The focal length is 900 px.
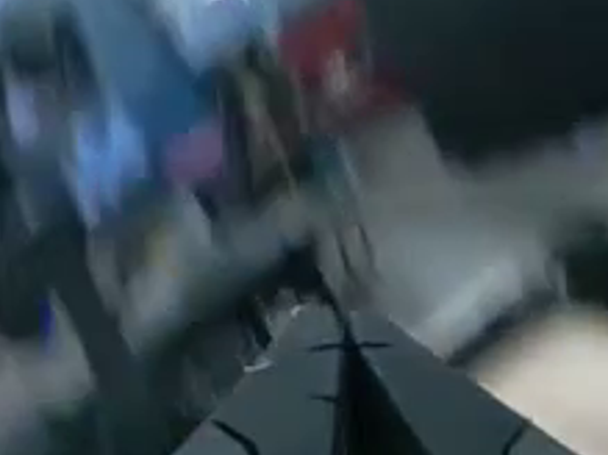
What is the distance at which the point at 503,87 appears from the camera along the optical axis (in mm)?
4442

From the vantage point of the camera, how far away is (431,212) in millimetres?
4756

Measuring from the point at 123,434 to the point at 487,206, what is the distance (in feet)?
13.056

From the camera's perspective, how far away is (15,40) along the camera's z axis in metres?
0.597

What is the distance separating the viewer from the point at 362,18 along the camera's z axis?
4.369 meters

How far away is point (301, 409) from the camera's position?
77 millimetres

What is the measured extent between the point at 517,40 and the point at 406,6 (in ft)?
1.829

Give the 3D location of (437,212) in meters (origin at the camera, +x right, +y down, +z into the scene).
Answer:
(0.686, -0.084, 4.726)

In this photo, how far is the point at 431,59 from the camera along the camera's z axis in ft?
14.537

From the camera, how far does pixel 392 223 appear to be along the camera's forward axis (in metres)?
4.714

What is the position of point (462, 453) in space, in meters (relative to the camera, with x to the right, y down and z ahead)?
(0.012, 0.017, 0.070)

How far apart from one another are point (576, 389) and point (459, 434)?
0.683m

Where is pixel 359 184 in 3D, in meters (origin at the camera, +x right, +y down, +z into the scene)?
(0.276, -0.224, 4.614)

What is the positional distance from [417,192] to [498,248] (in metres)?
0.734

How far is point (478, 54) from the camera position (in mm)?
4392

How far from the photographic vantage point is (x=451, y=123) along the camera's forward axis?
453.3cm
